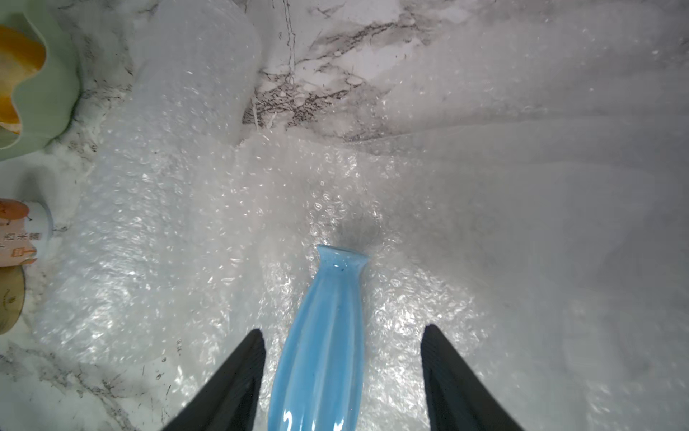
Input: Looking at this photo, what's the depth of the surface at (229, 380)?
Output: 7.0 centimetres.
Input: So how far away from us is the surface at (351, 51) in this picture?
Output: 22.6 centimetres.
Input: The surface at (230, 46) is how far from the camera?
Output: 17.8 centimetres.
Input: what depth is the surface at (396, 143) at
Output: 20.5 centimetres.
